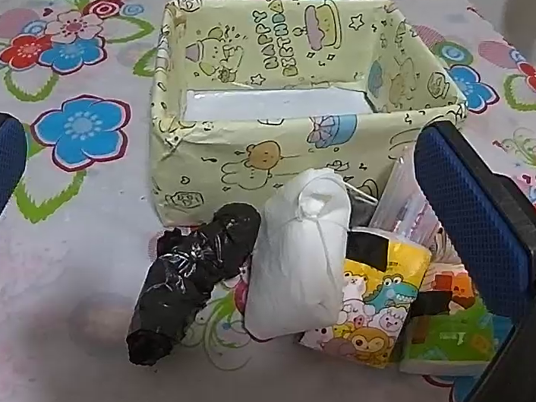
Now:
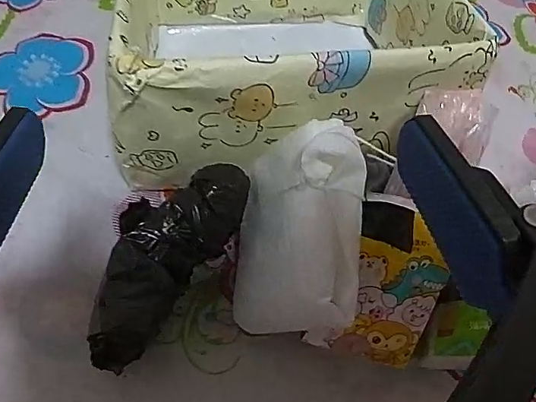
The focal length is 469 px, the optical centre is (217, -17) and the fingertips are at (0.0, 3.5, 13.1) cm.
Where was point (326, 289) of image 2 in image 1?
[318, 301]
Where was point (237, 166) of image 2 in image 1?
[250, 205]
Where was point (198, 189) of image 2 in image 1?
[220, 222]
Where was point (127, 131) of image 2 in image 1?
[164, 177]
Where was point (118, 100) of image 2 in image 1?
[159, 152]
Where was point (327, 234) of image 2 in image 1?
[319, 257]
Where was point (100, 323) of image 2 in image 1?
[139, 323]
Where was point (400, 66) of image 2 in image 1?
[382, 127]
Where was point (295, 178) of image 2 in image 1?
[295, 212]
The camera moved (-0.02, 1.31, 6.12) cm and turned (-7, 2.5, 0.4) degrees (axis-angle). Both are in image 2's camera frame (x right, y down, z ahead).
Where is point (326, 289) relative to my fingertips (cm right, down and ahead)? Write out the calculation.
In image 1: (318, 301)
Lens distortion: too large to triangulate
Estimated depth: about 14.4 cm
Right of the camera: about 4.1 cm
Down from the camera: about 11.4 cm
From the fingertips = (right, down, depth) - fingertips = (4.1, 11.4, 14.4) - (0.0, 3.5, 13.1) = (4.1, 7.9, 1.3) cm
If I closed now, would that point be between the fingertips? no
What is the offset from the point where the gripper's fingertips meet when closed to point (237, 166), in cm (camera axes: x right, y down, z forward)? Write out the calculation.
In image 1: (250, 205)
Lens distortion: too large to triangulate
Estimated depth: about 23.3 cm
Right of the camera: about 1.0 cm
Down from the camera: about 9.6 cm
From the fingertips = (right, down, depth) - fingertips = (1.0, 9.6, 23.3) - (0.0, 3.5, 13.1) = (1.0, 6.1, 10.2) cm
If I closed now, would that point be between the fingertips? no
